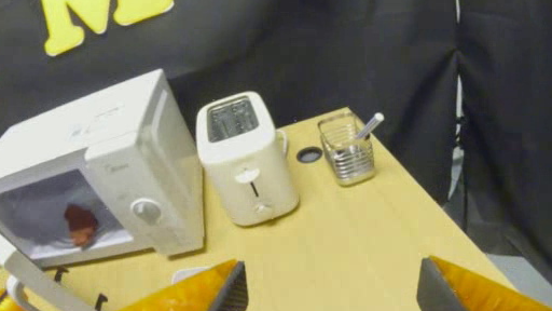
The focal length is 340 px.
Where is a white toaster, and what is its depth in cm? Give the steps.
Pixel: (240, 144)
Edge pixels: (206, 172), (287, 145)
Size in pixels = √((287 − 206)² + (172 − 145)²) = 85 px
Real size ≈ 12.8 cm
Distance = focal length × real size ÷ size in pixels = 340 × 12.8 ÷ 85 = 51.2 cm
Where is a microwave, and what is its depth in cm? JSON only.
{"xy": [82, 192], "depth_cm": 61.8}
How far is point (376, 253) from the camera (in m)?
0.449
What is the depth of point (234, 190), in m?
0.498
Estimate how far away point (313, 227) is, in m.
0.520
